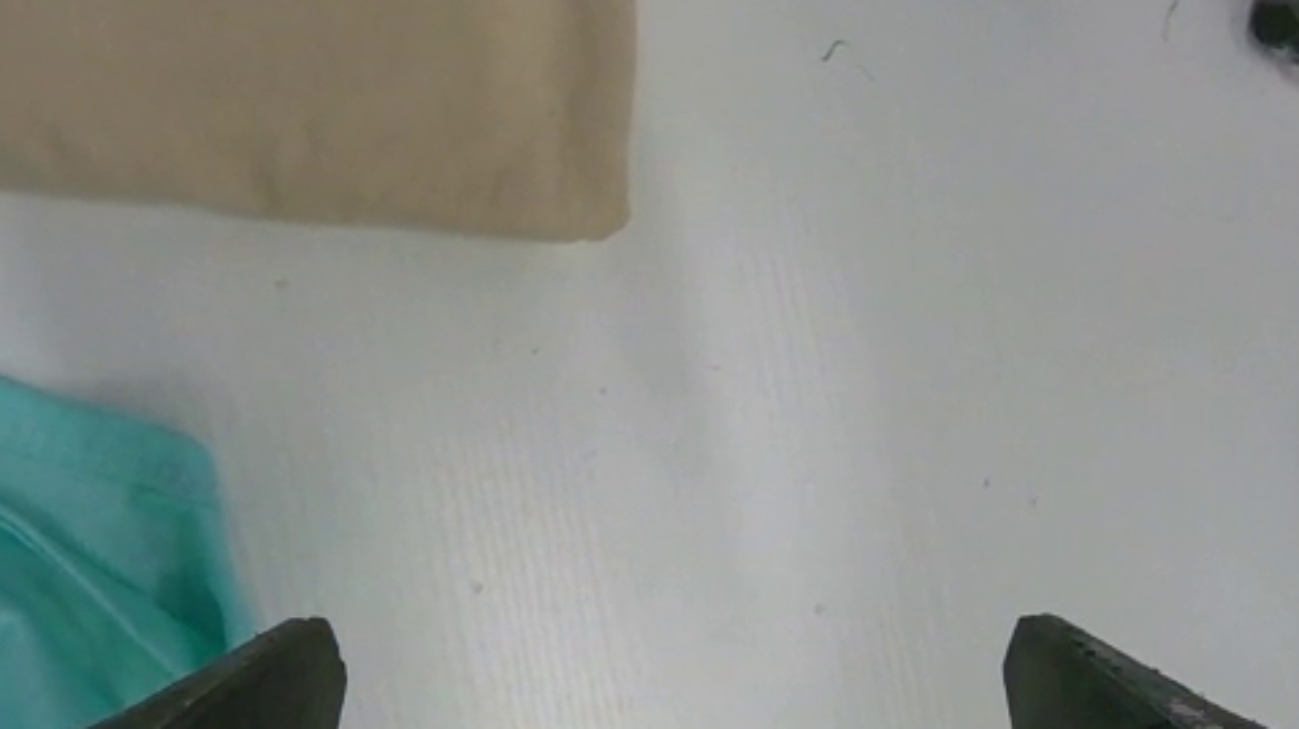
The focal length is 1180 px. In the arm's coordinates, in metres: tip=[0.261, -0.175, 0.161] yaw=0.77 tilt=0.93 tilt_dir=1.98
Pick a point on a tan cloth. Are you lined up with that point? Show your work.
Tan cloth: pixel (256, 25)
Spot straight below the gripper: (411, 552)
Error right in the image ≈ -0.036 m
Error up in the image ≈ 0.114 m
Image right, in the arm's axes = (cos(yaw), sin(yaw)) = (cos(0.77), sin(0.77)) = (0.718, 0.696)
Image up, in the arm's axes = (-sin(yaw), cos(yaw)) = (-0.696, 0.718)
Move = error right × image right + error up × image up = -0.036 × (0.718, 0.696) + 0.114 × (-0.696, 0.718) = (-0.105, 0.057) m
Target = tip + move = (0.261, -0.175) + (-0.105, 0.057) = (0.156, -0.118) m
Length of the move = √((-0.105)² + 0.057²) = 0.119 m
Lined up (within 0.02 m)? 0.119 ≥ 0.02, so no
